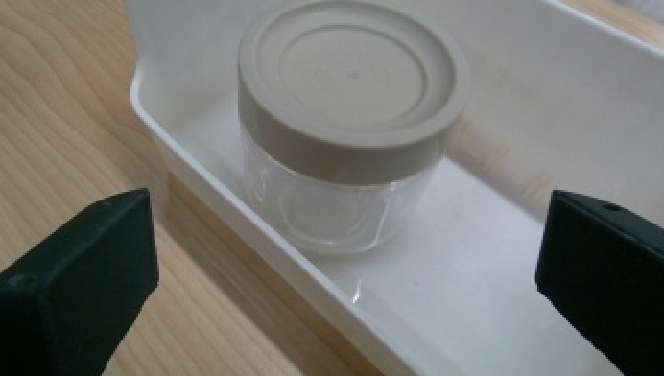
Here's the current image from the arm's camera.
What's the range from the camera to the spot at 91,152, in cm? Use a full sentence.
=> The distance from the camera to the spot at 91,152 is 21.6cm.
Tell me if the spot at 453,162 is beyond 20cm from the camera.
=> Yep
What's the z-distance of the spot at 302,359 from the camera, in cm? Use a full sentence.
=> From the viewpoint of this photo, the spot at 302,359 is 17.1cm away.
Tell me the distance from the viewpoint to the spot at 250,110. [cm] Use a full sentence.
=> The spot at 250,110 is at a depth of 13.1cm.
